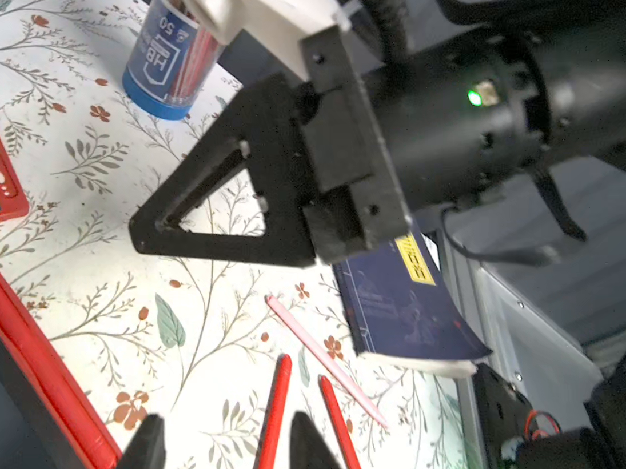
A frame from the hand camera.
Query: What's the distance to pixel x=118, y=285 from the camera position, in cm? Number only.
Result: 20.8
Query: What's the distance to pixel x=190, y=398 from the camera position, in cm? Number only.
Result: 20.4
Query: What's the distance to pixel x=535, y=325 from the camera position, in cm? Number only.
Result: 60.6
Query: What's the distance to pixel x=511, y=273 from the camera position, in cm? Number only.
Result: 62.5
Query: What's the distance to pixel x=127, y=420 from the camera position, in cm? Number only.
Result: 17.6
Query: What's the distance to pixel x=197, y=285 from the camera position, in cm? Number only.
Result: 24.8
